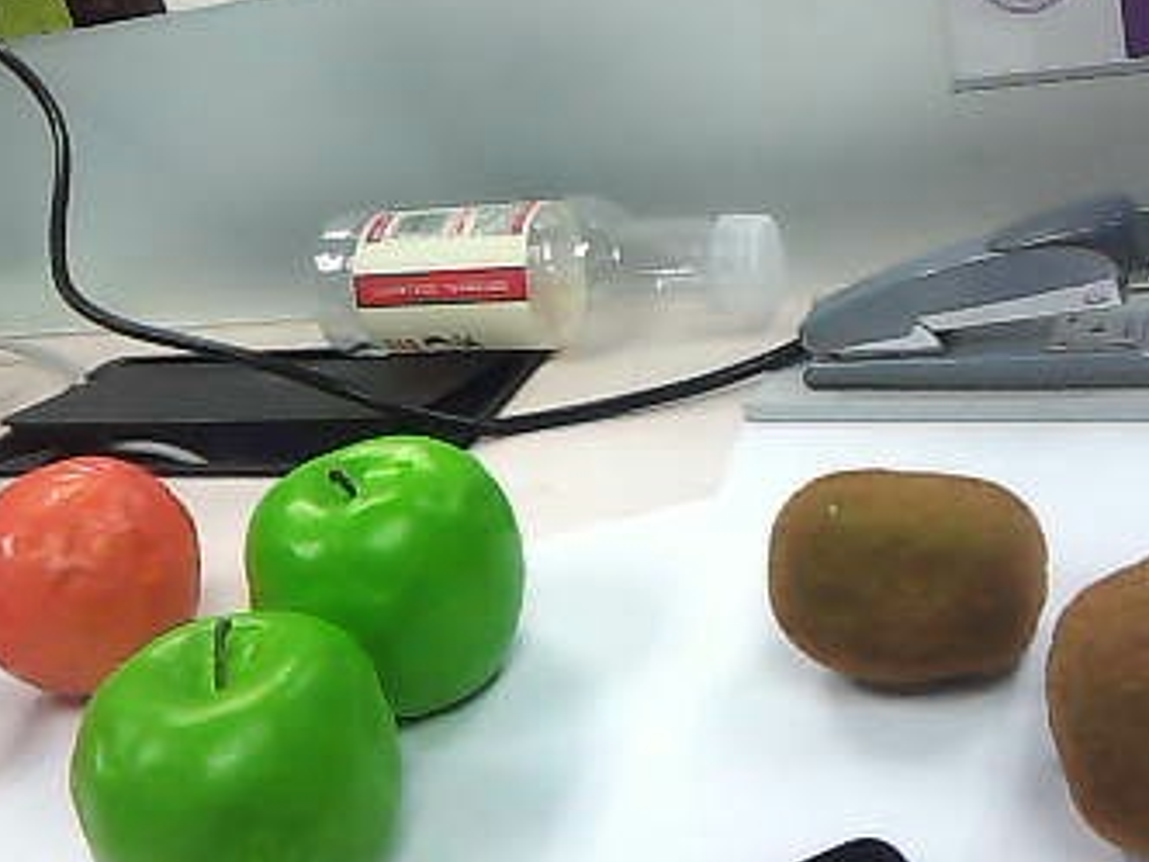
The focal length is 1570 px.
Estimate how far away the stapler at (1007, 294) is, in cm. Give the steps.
Physical size ≈ 5.4 cm
Opposite edges: (1006, 228), (1009, 388)
Apparent size = √((1009 - 1006)² + (388 - 228)²) = 160 px
Depth = focal length × physical size / apparent size = 1570 × 5.4 / 160 = 53.0 cm
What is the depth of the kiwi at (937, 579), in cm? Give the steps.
Physical size ≈ 6.7 cm
Opposite edges: (770, 579), (1043, 579)
Apparent size = 1043 - 770 = 273 px
Depth = focal length × physical size / apparent size = 1570 × 6.7 / 273 = 38.5 cm
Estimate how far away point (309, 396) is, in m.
0.672
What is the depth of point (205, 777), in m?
0.360
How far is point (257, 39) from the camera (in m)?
0.722
